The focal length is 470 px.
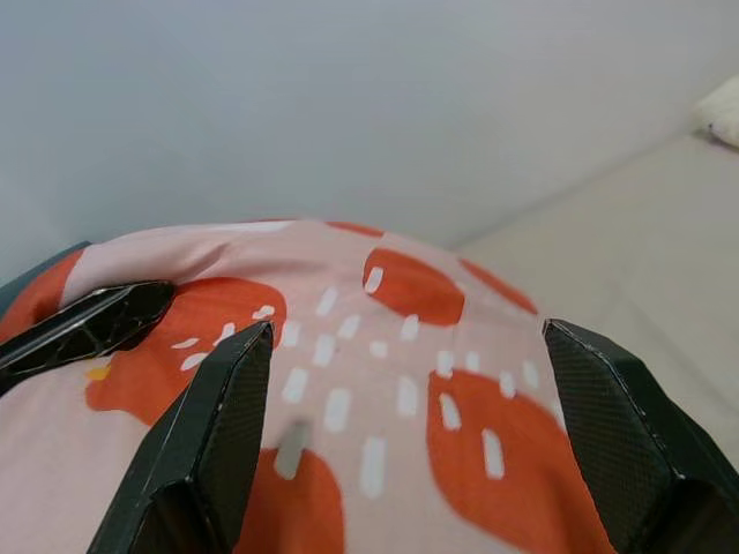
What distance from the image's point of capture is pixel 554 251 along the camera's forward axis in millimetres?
894

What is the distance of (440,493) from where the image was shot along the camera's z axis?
142mm

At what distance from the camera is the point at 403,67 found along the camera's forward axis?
89.3 cm

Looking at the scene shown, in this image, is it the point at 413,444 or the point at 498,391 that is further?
the point at 498,391

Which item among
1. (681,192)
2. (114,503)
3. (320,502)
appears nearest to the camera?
(114,503)

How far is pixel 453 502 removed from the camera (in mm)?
141

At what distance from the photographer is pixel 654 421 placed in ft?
0.245

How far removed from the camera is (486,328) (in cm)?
22.4

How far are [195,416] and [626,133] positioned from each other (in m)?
1.069

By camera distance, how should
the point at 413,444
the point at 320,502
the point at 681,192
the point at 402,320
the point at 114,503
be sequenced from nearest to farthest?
the point at 114,503 → the point at 320,502 → the point at 413,444 → the point at 402,320 → the point at 681,192

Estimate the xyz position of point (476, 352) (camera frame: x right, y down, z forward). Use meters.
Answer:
(0.045, 0.035, 0.202)

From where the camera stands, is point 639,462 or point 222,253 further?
point 222,253

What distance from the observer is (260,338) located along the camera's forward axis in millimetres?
104

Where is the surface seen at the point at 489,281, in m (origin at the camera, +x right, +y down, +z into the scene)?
(0.070, 0.006, 0.281)

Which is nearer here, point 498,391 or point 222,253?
point 498,391

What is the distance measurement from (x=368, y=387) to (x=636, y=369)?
107mm

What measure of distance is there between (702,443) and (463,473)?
0.084m

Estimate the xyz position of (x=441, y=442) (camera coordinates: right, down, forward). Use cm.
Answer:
(2.3, 5.7, 15.6)

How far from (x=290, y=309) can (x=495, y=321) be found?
3.96 inches

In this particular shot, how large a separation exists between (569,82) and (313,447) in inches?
37.72

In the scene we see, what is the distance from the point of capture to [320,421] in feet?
0.535

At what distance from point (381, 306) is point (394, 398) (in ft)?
0.195

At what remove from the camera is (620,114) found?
933mm
